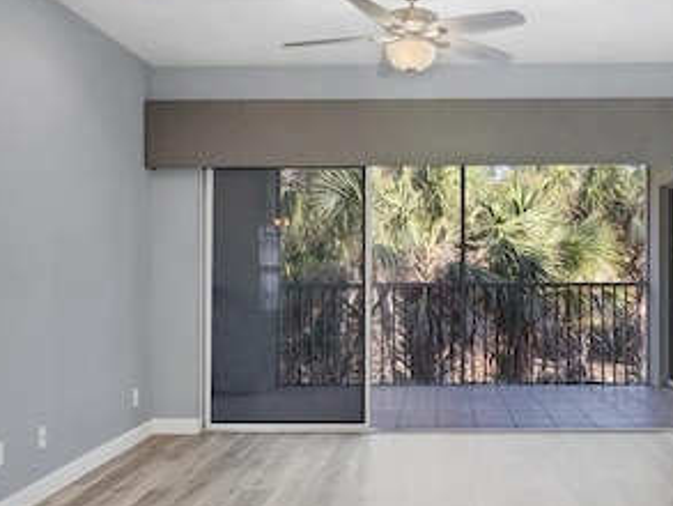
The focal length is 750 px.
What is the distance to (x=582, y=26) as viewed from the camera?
4.44 m

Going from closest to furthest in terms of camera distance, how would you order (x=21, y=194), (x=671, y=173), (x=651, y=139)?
(x=21, y=194) → (x=651, y=139) → (x=671, y=173)

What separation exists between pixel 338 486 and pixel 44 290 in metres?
1.91

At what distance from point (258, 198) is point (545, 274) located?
11.2 feet

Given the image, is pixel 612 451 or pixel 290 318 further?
pixel 290 318

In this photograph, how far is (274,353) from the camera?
222 inches

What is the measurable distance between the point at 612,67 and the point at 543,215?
2673 millimetres

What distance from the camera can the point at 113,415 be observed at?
5087 mm

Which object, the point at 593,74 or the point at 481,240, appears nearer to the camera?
the point at 593,74

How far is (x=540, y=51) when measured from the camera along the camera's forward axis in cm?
499

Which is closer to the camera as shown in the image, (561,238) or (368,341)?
(368,341)

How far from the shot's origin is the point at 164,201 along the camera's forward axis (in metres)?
5.76

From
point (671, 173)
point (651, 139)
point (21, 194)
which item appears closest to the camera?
point (21, 194)

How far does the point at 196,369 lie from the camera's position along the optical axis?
568cm

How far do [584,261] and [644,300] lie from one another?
2.38 ft

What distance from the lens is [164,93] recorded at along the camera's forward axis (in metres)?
5.72

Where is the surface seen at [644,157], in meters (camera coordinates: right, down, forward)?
(2.22, -0.69, 5.14)

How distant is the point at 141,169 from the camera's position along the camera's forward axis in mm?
5599

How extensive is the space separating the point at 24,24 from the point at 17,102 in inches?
16.7

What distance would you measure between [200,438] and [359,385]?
118cm

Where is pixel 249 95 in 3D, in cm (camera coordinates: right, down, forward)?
(-61, -115, 562)

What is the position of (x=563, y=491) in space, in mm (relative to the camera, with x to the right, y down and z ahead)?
(1247, 1299, 3957)

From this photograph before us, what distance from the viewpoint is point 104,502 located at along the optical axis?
4.10 meters
